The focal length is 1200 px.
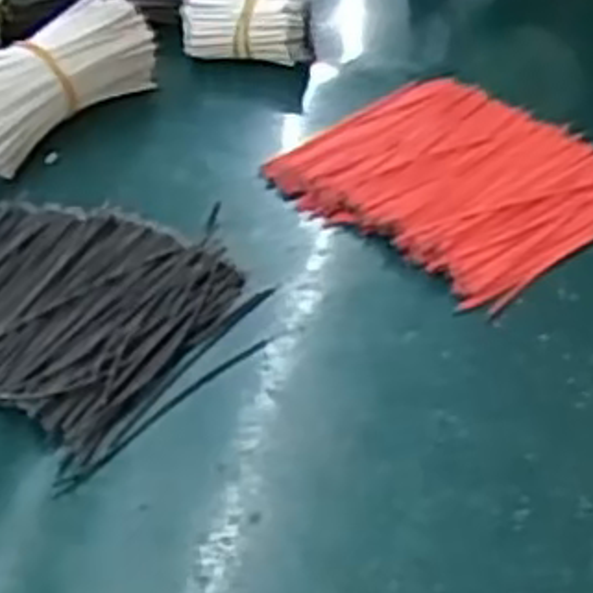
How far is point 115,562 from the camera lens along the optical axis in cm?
31.6

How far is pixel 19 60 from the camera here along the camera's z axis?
447 millimetres

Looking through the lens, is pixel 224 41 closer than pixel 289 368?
No

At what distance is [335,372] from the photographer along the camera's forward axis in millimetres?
364

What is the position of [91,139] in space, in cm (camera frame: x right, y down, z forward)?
(-7.9, -6.1, 46.3)

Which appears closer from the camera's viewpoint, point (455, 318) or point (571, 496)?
point (571, 496)

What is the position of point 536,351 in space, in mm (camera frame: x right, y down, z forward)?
(74, 17, 370)

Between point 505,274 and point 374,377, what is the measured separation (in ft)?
0.209

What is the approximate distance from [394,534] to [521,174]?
15.8 centimetres

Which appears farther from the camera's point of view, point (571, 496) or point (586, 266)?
point (586, 266)

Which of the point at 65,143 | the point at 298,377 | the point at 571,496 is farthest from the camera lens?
the point at 65,143

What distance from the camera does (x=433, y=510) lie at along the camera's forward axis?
12.83 inches

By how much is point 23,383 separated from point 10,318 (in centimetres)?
2.9

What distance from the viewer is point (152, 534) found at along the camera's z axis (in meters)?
0.323

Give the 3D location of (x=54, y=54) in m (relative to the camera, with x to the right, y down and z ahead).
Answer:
(-0.092, -0.092, 0.452)

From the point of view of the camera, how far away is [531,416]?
351mm

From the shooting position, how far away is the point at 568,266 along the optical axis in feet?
1.304

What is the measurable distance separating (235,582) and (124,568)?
29 millimetres

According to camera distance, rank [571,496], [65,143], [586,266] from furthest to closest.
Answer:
[65,143] > [586,266] > [571,496]

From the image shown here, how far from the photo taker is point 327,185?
1.402ft

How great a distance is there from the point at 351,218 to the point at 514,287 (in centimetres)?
6.3

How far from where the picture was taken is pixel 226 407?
35.3cm

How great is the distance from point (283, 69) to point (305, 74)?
12mm
